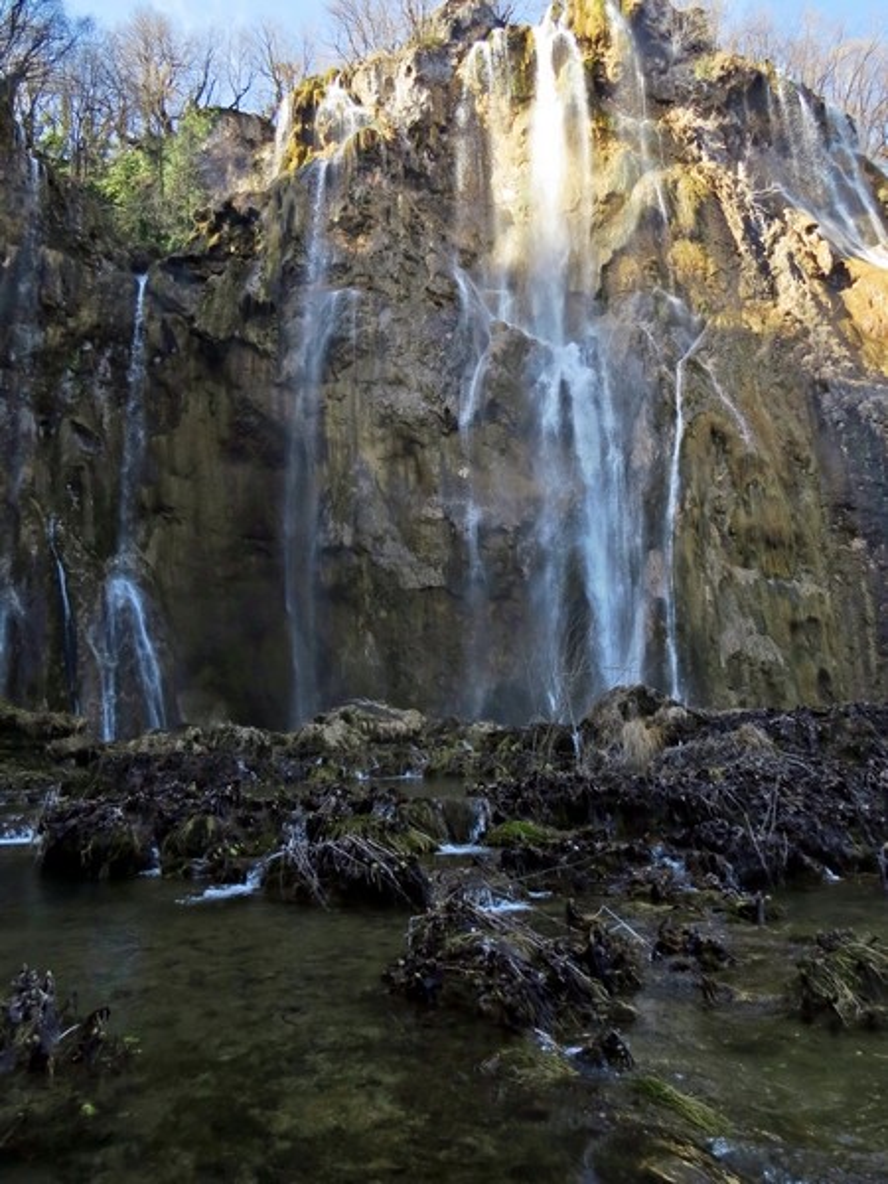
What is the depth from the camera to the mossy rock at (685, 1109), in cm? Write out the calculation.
Edges: (632, 1079), (727, 1131)
Physical size across the line of sight ≈ 44.1 cm
Size in the image = sqrt((727 - 632)^2 + (1131 - 1079)^2) = 108 px
Focal length ≈ 980 px
Distance from the camera = focal length * physical size / size in the image = 980 * 44.1 / 108 = 400.2 cm
